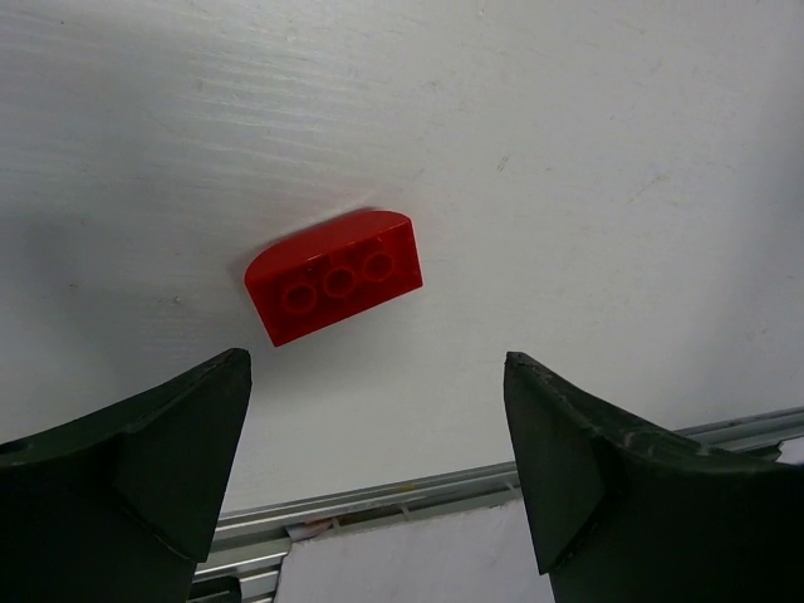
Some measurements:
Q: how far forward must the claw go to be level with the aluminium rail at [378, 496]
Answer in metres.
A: 0.022 metres
